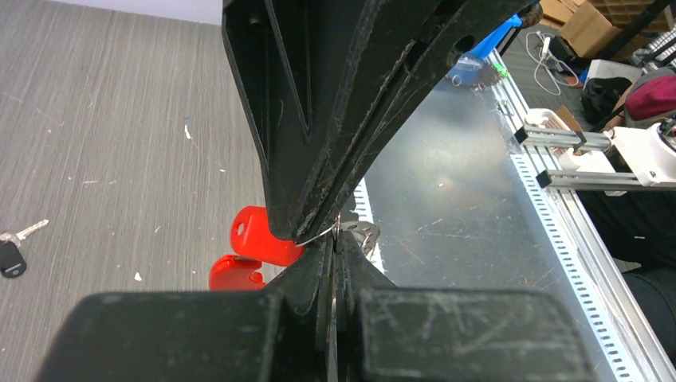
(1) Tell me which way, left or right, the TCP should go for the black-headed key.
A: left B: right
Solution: A
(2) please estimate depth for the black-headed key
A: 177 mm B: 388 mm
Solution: B
